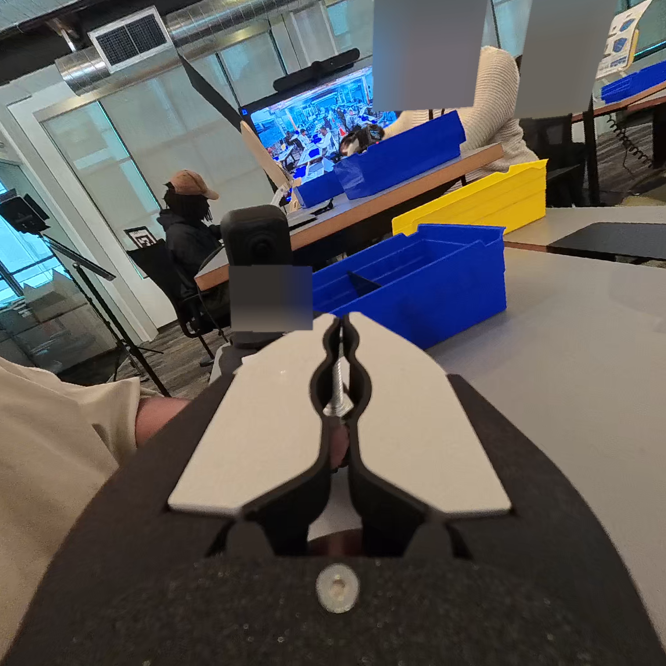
Estimate the camera's range to the spot at [149, 17]. In metres, please.
The depth is 3.39 meters.

How far does the spot at [129, 268] lie from the point of view of this shot? In metres, please.
It's 4.56 meters away.

How far from the camera would you say the spot at [11, 398] is? In metres, please.
Approximately 0.30 meters.

